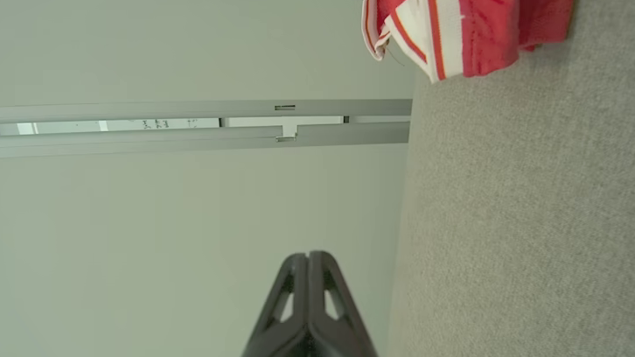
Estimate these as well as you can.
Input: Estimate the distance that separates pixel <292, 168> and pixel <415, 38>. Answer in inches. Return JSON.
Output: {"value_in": 21.8}
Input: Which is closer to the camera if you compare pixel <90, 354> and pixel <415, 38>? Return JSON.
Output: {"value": "pixel <415, 38>"}
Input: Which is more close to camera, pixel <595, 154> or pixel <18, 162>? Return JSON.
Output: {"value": "pixel <595, 154>"}
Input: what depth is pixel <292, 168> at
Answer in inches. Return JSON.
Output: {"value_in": 30.2}
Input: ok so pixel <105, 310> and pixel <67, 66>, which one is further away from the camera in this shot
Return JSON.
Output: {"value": "pixel <105, 310>"}
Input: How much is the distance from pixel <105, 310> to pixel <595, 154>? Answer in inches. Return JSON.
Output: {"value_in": 33.4}
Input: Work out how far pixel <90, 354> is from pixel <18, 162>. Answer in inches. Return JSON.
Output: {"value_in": 16.1}
